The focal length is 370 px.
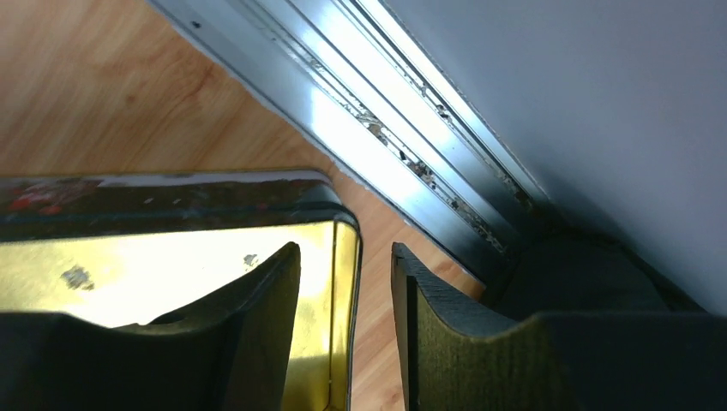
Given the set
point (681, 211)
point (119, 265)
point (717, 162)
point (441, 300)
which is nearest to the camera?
point (441, 300)

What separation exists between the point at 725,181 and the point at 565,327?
13.1cm

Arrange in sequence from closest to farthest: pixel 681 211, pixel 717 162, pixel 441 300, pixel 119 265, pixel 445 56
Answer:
pixel 441 300
pixel 717 162
pixel 681 211
pixel 119 265
pixel 445 56

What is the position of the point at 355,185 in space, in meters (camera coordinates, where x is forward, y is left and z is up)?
(0.189, 0.002, 0.009)

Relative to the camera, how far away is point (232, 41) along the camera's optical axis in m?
0.162

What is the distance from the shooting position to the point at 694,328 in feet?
0.107

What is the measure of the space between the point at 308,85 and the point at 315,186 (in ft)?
0.184

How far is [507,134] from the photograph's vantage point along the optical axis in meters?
0.240

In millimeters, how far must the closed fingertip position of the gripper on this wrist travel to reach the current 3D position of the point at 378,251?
63

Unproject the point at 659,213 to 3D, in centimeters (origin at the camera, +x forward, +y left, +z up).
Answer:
(16.6, -13.6, -0.5)

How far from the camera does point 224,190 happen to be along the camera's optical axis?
14.9 cm

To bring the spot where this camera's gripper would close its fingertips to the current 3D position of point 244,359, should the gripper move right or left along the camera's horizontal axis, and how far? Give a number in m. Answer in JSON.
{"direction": "left", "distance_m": 0.017}

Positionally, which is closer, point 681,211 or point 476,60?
point 681,211

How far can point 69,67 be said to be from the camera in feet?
0.458

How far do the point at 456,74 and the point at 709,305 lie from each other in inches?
7.83

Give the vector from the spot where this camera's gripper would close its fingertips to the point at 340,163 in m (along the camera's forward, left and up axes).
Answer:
(0.041, 0.004, 0.040)

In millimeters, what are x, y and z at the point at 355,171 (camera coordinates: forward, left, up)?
(201, 2, 17)

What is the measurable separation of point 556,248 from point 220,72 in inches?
8.11

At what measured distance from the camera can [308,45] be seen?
180 millimetres

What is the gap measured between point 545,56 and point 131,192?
6.45 inches

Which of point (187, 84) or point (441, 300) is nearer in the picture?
point (441, 300)

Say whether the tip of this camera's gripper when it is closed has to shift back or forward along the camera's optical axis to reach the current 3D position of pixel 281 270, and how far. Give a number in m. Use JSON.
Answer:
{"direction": "back", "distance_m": 0.040}

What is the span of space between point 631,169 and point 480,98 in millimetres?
92

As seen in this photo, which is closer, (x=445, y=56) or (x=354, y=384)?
(x=445, y=56)

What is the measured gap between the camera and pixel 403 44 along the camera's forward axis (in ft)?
0.698

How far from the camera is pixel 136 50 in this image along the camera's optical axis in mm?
143

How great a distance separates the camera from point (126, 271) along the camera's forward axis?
0.571ft
